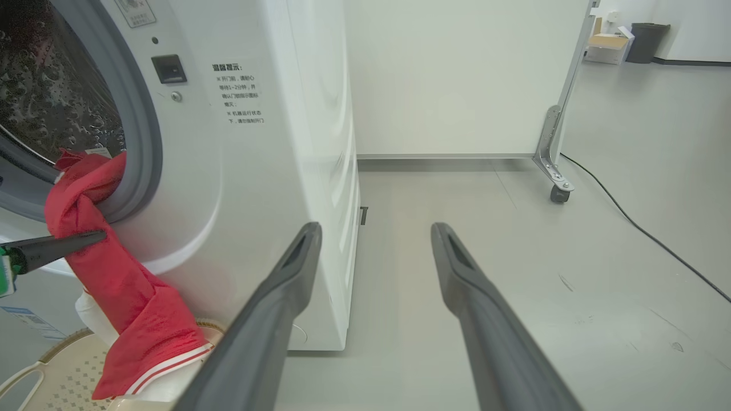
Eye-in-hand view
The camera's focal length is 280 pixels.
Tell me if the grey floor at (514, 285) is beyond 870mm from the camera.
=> No.
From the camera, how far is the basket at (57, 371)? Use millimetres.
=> 358mm.
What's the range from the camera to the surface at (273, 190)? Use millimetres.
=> 269mm.
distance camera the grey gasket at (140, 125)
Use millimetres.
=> 245mm.
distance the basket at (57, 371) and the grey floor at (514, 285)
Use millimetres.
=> 786mm.
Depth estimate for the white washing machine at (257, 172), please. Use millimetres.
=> 256mm.
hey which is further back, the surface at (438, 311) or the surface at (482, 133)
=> The surface at (482, 133).
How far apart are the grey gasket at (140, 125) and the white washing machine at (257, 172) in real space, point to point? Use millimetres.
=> 110mm.
